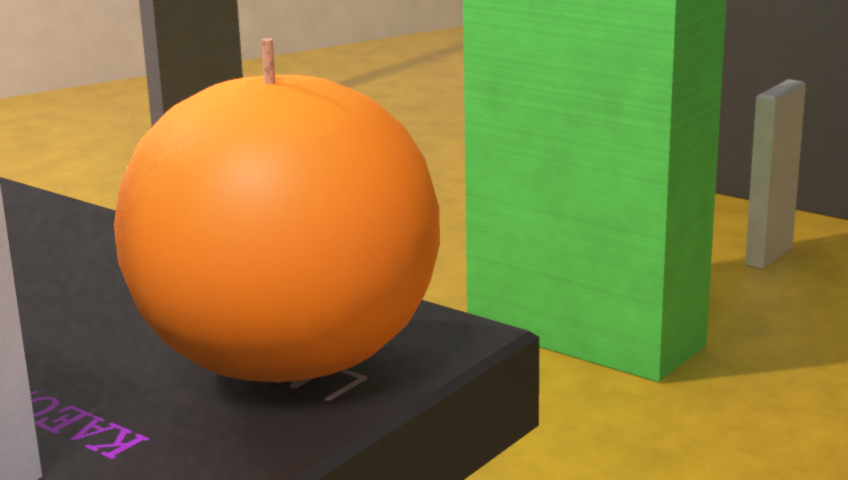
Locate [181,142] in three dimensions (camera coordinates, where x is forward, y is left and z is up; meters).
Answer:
(0.300, 0.053, 0.021)

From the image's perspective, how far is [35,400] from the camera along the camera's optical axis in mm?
323

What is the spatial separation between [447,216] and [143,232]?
2.18m

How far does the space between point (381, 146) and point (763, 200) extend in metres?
1.94

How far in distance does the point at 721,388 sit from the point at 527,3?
0.57 meters

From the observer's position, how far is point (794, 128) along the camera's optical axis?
2.19 meters

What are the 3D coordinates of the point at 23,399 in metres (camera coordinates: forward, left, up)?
(0.282, 0.083, -0.033)

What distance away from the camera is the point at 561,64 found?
5.875ft

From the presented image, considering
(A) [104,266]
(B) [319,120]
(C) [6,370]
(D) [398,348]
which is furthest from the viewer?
(A) [104,266]

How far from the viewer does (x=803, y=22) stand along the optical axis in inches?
92.45

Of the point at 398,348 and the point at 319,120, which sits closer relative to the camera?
the point at 319,120

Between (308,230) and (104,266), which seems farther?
(104,266)

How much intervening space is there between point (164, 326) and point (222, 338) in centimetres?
1.6

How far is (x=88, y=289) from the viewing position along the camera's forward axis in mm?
385

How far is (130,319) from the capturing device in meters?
0.36

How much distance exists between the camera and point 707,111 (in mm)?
1795

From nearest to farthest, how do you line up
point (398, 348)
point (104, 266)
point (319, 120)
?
1. point (319, 120)
2. point (398, 348)
3. point (104, 266)

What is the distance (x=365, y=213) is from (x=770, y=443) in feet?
4.89

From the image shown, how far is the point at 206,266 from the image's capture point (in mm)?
291

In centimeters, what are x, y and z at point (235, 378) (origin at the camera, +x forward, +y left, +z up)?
(33.1, 4.6, -3.4)

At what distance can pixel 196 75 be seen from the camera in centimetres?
295.2

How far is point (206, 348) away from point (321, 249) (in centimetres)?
3.7

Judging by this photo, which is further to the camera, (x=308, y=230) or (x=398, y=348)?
(x=398, y=348)
